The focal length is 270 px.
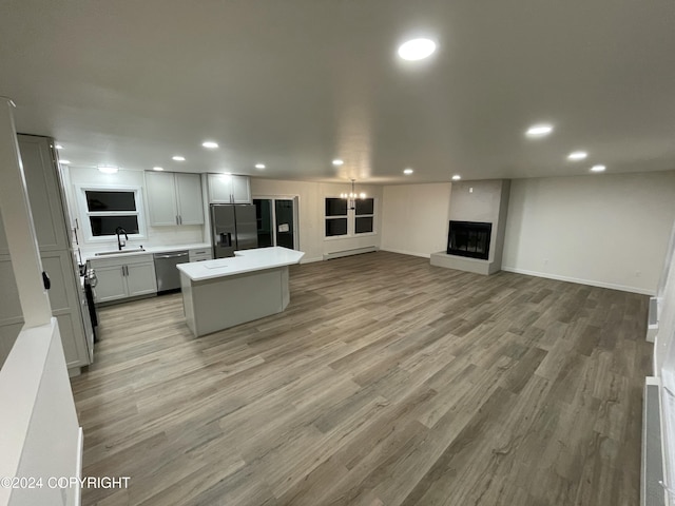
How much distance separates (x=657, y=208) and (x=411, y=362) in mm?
5739

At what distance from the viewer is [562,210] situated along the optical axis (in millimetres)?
5855

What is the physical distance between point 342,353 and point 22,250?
2.82 metres

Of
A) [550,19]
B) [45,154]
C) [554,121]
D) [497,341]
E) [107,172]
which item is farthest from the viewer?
[107,172]

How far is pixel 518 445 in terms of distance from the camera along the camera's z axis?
198cm

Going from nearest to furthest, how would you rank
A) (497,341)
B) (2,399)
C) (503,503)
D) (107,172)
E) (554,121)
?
(2,399) → (503,503) → (554,121) → (497,341) → (107,172)

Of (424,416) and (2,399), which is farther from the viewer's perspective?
(424,416)

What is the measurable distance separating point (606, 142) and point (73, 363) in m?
5.83

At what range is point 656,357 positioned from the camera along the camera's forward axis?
8.46 feet

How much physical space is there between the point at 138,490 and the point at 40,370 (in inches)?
38.5

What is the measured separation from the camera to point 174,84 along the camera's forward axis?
4.66 ft

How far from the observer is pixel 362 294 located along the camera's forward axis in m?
5.13

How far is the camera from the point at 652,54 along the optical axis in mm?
1084

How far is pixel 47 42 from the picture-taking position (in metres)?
1.02

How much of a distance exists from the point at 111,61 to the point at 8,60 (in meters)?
0.42

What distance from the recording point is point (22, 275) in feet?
5.79

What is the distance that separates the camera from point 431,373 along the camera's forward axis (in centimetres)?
279

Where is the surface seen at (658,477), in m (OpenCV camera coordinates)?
(1.70, 1.19, 1.41)

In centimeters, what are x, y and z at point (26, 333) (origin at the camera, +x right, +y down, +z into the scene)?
(-203, 53, 173)

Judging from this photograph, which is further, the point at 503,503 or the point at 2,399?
the point at 503,503

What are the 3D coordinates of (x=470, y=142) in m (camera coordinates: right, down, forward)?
(1.36, -1.13, 2.72)

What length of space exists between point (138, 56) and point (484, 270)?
6974 millimetres

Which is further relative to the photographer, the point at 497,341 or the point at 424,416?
the point at 497,341
